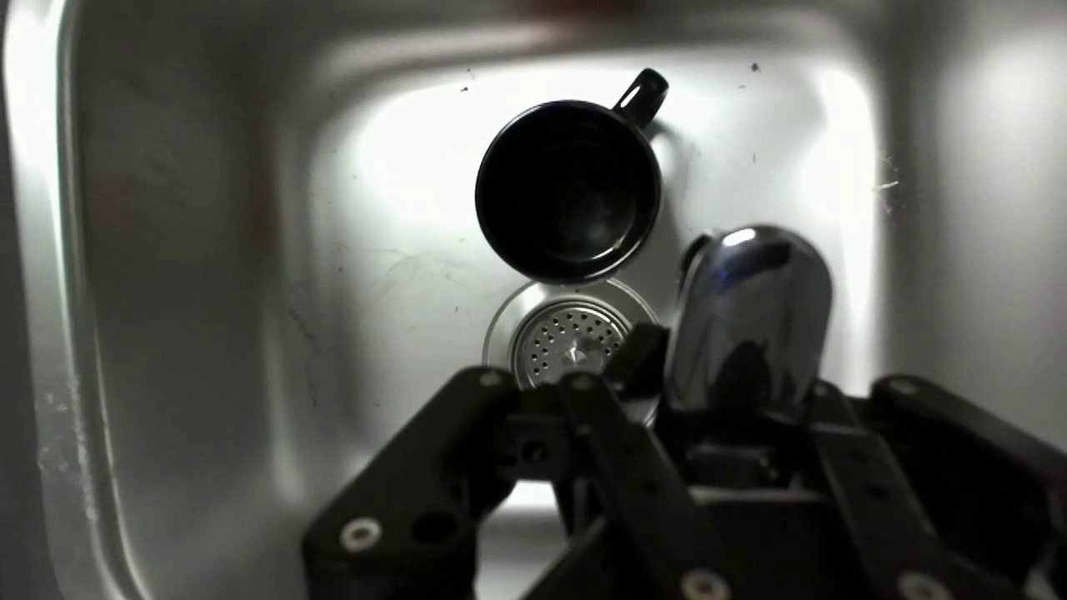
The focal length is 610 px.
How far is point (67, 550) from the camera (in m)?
0.277
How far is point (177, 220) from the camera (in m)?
0.335
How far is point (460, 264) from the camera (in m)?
0.416
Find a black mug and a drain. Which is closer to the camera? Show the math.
Black mug: at (568, 186), depth ≈ 35.6 cm
Drain: at (561, 326), depth ≈ 41.4 cm
Compare the depths: 35.6 < 41.4
Closer: black mug
